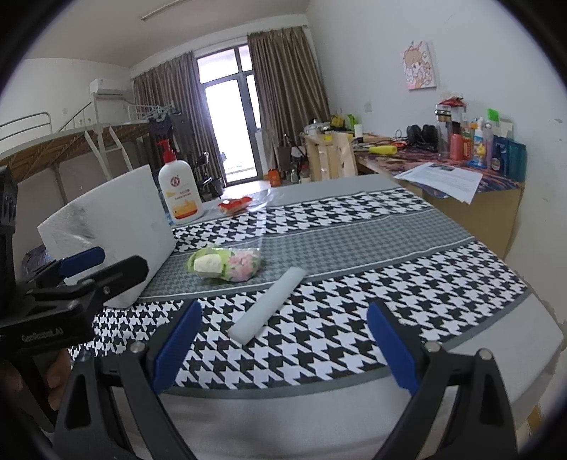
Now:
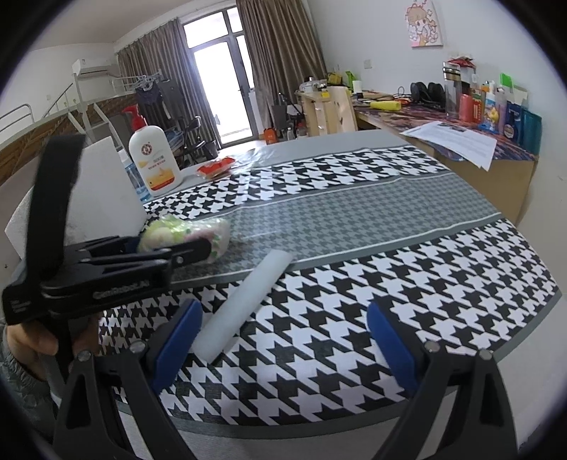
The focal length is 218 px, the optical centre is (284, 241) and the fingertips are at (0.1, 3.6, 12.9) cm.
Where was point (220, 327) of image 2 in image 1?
[251, 320]
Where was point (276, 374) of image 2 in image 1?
[297, 349]
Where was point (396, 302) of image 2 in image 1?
[383, 301]
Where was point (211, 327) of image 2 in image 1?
[244, 321]
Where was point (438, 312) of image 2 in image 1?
[414, 307]
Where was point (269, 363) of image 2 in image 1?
[291, 342]
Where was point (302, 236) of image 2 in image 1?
[312, 259]
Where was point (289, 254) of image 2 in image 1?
[303, 271]
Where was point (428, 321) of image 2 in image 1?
[407, 313]
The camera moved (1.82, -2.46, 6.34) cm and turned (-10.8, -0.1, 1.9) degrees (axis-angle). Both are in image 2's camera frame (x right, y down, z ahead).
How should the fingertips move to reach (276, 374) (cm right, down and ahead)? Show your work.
Match in image 1: (297, 349)
Lens distortion: too large to triangulate
Depth by eye ≈ 11.5 cm
Right of the camera ≈ -0.4 cm
Down from the camera ≈ 8.1 cm
From the fingertips = (right, down, depth) - fingertips = (-0.4, 8.1, 11.5) - (0.1, 3.6, 12.9) = (-0.5, 4.5, -1.4) cm
Would the fingertips close on that exact spot? no
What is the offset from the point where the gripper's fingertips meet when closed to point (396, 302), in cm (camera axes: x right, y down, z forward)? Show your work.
Match in image 1: (383, 301)
Lens distortion: noticeable, but triangulation still works here
With the camera's turn undone = (383, 301) rotated by (10.8, 0.1, -1.9) degrees = (382, 255)
Shift in y = 255 - 302 = -47 px
Pixels from centre = 255 - 241 = 14 px
Depth = (focal length × move down - pixels from centre × move ahead) / shift = (218 × (-2.46) - 14 × 6.34) / (-47) = (-536.28 - 88.76) / (-47) = -625.04 / (-47) = 13.3 cm
Right of the camera ≈ 7.8 cm
Down from the camera ≈ 4.3 cm
From the fingertips = (right, down, depth) - fingertips = (7.8, 4.3, 13.3) - (0.1, 3.6, 12.9) = (7.7, 0.7, 0.4) cm
Would the fingertips close on that exact spot? no
